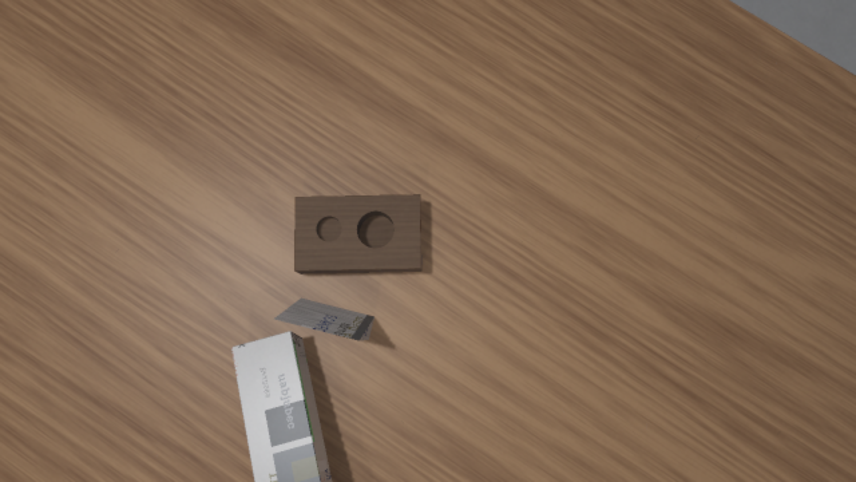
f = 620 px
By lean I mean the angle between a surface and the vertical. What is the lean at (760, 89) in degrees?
around 90 deg
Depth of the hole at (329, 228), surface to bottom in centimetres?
around 0.7 cm
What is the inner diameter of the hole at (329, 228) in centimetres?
around 1.8 cm
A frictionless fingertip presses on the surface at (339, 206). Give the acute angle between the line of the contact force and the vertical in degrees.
around 0 deg
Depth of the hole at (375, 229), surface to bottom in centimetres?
around 1.7 cm
